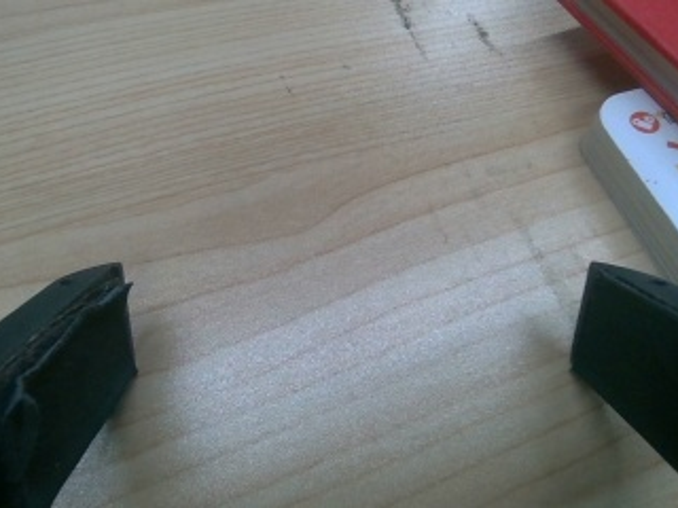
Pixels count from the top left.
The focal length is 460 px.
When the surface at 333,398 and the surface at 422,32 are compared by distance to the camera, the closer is the surface at 333,398.
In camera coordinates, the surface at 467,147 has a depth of 12.5cm.
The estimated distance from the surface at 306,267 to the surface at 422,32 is 8.8cm.
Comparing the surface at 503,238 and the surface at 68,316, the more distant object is the surface at 503,238.
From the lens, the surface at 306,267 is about 10.7cm away.
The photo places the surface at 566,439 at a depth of 9.4cm.
